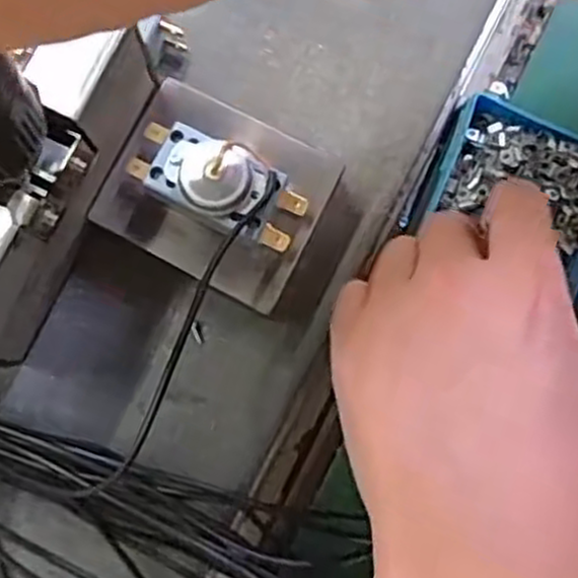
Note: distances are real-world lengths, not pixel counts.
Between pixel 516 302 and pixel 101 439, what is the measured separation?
0.539ft

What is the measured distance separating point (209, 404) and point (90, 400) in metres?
0.047

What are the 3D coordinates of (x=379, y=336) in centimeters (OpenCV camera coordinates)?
(2.9, 1.5, 25.5)

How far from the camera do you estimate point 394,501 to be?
23.1 centimetres

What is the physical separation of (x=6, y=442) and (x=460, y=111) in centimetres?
22.7

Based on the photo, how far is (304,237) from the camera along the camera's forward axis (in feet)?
0.952

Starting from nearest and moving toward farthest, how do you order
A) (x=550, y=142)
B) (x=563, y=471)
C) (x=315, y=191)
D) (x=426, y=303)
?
(x=563, y=471)
(x=426, y=303)
(x=315, y=191)
(x=550, y=142)

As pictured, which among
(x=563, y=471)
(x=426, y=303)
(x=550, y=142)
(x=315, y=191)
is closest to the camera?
(x=563, y=471)

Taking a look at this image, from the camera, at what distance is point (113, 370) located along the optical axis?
0.311 metres

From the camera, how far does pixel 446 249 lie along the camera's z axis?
26.5cm

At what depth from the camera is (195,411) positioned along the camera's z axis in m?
0.307

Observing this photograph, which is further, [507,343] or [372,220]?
[372,220]

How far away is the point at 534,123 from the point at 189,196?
15.7cm

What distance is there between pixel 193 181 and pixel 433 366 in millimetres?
104

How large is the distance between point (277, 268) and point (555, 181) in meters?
0.129

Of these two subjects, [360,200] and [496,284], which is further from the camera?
[360,200]

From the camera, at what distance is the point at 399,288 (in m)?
0.263

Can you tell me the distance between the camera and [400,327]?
25.3cm

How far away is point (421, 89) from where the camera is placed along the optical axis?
325 millimetres

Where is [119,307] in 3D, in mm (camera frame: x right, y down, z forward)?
(-71, 8, 317)

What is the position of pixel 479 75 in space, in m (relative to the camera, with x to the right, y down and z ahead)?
(0.082, -0.092, 0.326)

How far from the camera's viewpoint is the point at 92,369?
1.018 ft

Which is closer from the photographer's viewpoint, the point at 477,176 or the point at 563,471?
the point at 563,471
